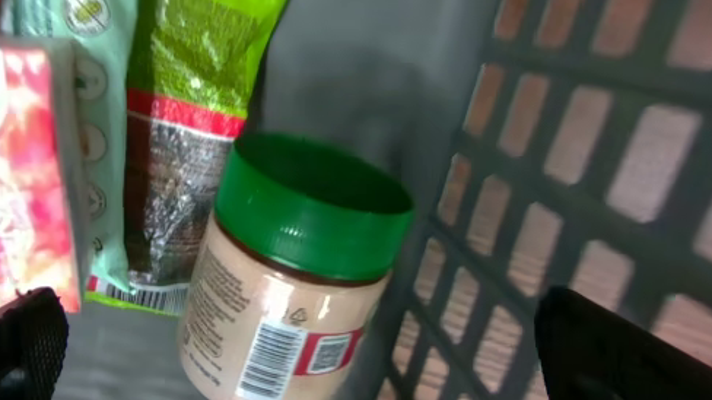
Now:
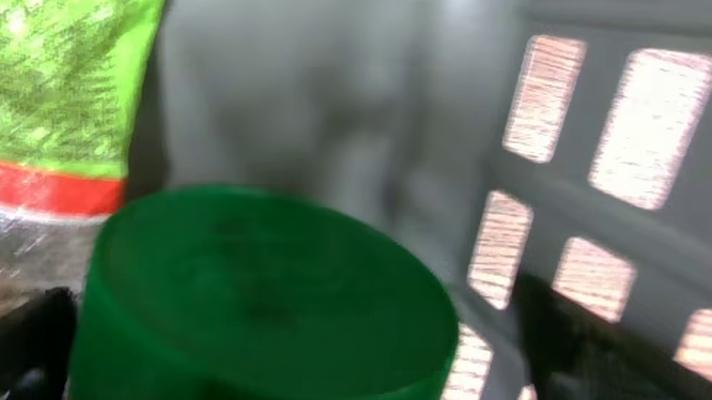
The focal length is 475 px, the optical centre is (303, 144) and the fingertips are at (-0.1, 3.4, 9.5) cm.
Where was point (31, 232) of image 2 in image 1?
[198, 141]
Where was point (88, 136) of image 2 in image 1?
[232, 94]
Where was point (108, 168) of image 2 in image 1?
[239, 112]
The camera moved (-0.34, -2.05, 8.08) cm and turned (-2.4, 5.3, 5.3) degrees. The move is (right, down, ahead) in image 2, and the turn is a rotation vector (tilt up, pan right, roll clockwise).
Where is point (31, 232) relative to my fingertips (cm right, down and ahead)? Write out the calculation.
In image 1: (198, 141)
Lens distortion: small
Without the rotation = (198, 141) rotated by (2.4, -5.3, -5.3) degrees = (150, 133)
Disparity in x = 150 - 31 = 119 px
Pixels from centre = 150 - 303 = -153 px
Depth = (focal length * move right - pixels from centre * move ahead) / disparity = (475 * (-0.34) - (-153) * 8.08) / 119 = (-161.5 - (-1236.24)) / 119 = 1074.74 / 119 = 9.0 cm
Right of the camera = (x - centre x) * depth / focal length = (31 - 303) * 9.0 / 475 = -5.2 cm
Down from the camera = (y - centre y) * depth / focal length = (232 - 144) * 9.0 / 475 = 1.7 cm
From the fingertips = (right, down, depth) - fingertips = (-5.2, 1.7, 9.0) - (-0.1, 3.4, 9.5) = (-5.1, -1.7, -0.5) cm
Would the fingertips close on that exact spot? no
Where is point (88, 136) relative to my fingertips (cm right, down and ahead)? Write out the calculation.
In image 1: (232, 94)
Lens distortion: small
Without the rotation = (232, 94) rotated by (2.4, -5.3, -5.3) degrees = (180, 82)
Disparity in x = 180 - 88 = 92 px
Pixels from centre = 180 - 303 = -123 px
Depth = (focal length * move right - pixels from centre * move ahead) / disparity = (475 * (-0.34) - (-123) * 8.08) / 92 = (-161.5 - (-993.84)) / 92 = 832.34 / 92 = 9.0 cm
Right of the camera = (x - centre x) * depth / focal length = (88 - 303) * 9.0 / 475 = -4.1 cm
Down from the camera = (y - centre y) * depth / focal length = (136 - 144) * 9.0 / 475 = -0.2 cm
From the fingertips = (right, down, depth) - fingertips = (-4.1, -0.2, 9.0) - (-0.1, 3.4, 9.5) = (-4.0, -3.6, -0.5) cm
Would the fingertips close on that exact spot? no
